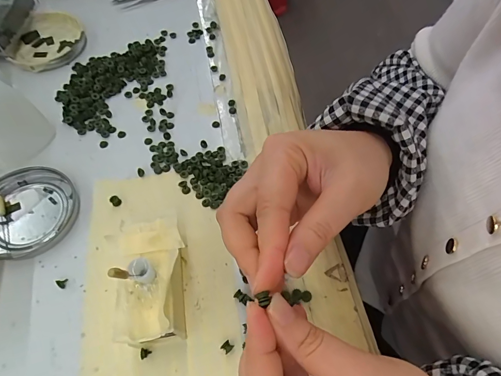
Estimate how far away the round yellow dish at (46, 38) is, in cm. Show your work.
Endpoints: (14, 43), (86, 43)
Physical span ≈ 7.6 cm
Span in pixels = 86 - 14 = 72 px
Focal length ≈ 340 px
Depth = focal length · physical span / span in pixels = 340 · 7.6 / 72 = 35.9 cm
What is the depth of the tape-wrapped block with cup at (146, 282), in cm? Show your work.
Endpoints: (142, 223), (144, 345)
Physical span ≈ 8.4 cm
Span in pixels = √((144 - 142)² + (345 - 223)²) = 122 px
Depth = focal length · physical span / span in pixels = 340 · 8.4 / 122 = 23.4 cm
